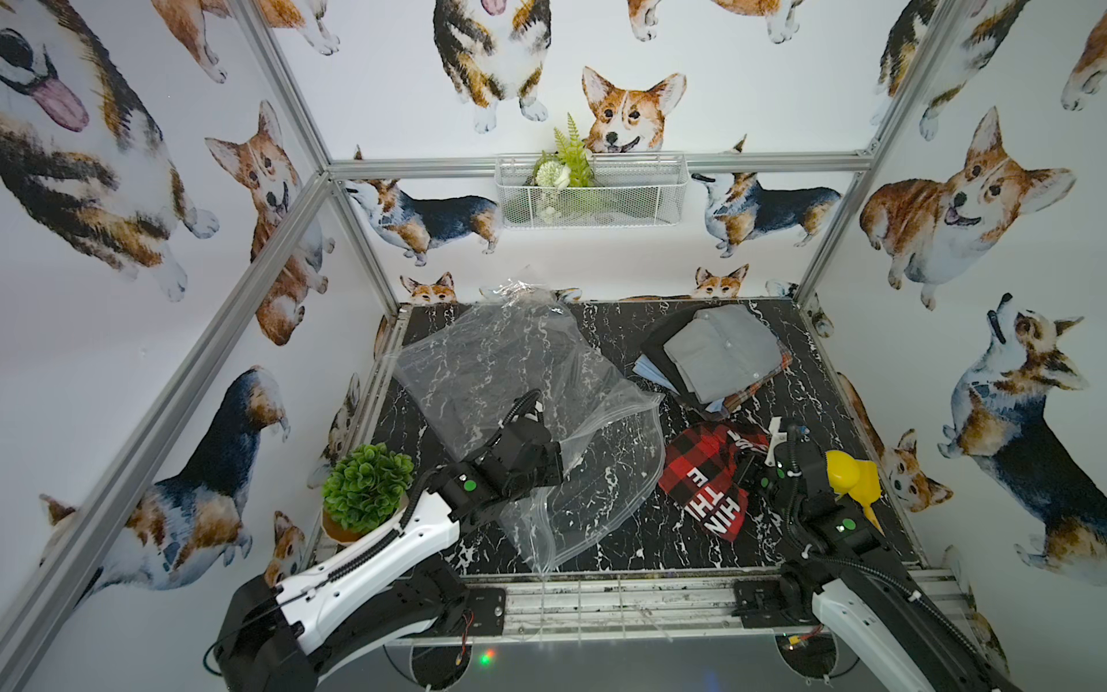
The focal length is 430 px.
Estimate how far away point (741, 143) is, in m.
0.940
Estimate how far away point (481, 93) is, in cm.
85.1
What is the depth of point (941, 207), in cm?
80.8
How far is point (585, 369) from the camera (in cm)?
109.0
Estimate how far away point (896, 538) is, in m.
0.835
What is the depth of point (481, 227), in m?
1.085
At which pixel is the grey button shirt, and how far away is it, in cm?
(717, 353), 96.6 cm
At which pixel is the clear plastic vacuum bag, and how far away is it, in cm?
(471, 361), 111.6 cm
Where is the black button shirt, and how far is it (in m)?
(649, 324), 1.196 m
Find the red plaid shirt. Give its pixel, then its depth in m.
(733, 402), 1.012 m
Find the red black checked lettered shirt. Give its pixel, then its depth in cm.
(697, 470), 88.0 cm
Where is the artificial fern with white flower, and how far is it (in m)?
(567, 169), 0.832 m
